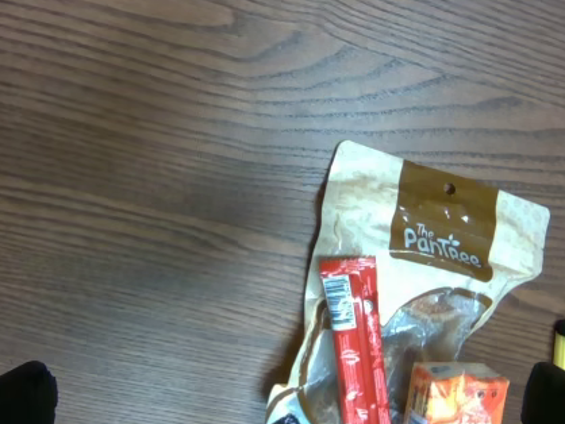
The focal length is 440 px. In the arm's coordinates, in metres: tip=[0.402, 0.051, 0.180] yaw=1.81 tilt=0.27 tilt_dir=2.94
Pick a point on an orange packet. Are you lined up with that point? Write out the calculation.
Orange packet: at (457, 399)
Spot straight below the gripper: (246, 224)
Error right in the picture ~ 0.117 m
Error up in the picture ~ -0.091 m
Picture right, in the arm's axes = (cos(yaw), sin(yaw)) = (cos(1.81), sin(1.81)) = (-0.237, 0.972)
Picture up, in the arm's axes = (-sin(yaw), cos(yaw)) = (-0.972, -0.237)
Move = error right * picture right + error up * picture up = 0.117 * (-0.237, 0.972) + (-0.091) * (-0.972, -0.237) = (0.061, 0.135) m
Target = tip + move = (0.402, 0.051) + (0.061, 0.135) = (0.463, 0.186) m
Length of the move = sqrt(0.061**2 + 0.135**2) = 0.148 m
Lined up (within 0.02 m)? 0.148 >= 0.02, so no
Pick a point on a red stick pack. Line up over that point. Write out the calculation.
Red stick pack: at (349, 276)
Spot straight below the gripper: (246, 224)
Error right in the picture ~ 0.059 m
Error up in the picture ~ -0.027 m
Picture right, in the arm's axes = (cos(yaw), sin(yaw)) = (cos(1.81), sin(1.81)) = (-0.237, 0.972)
Picture up, in the arm's axes = (-sin(yaw), cos(yaw)) = (-0.972, -0.237)
Move = error right * picture right + error up * picture up = 0.059 * (-0.237, 0.972) + (-0.027) * (-0.972, -0.237) = (0.012, 0.064) m
Target = tip + move = (0.402, 0.051) + (0.012, 0.064) = (0.414, 0.115) m
Length of the move = sqrt(0.012**2 + 0.064**2) = 0.065 m
Lined up before the move (within 0.02 m)? 0.065 >= 0.02, so no
